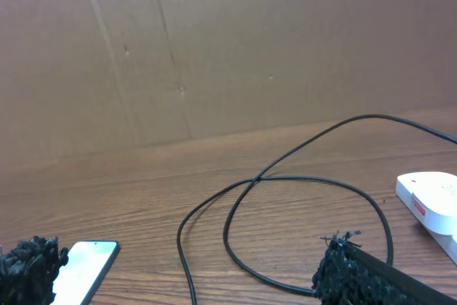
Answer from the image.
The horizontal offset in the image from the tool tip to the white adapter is 9.2 inches to the right.
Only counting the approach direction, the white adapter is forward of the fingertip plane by 6.2 inches.
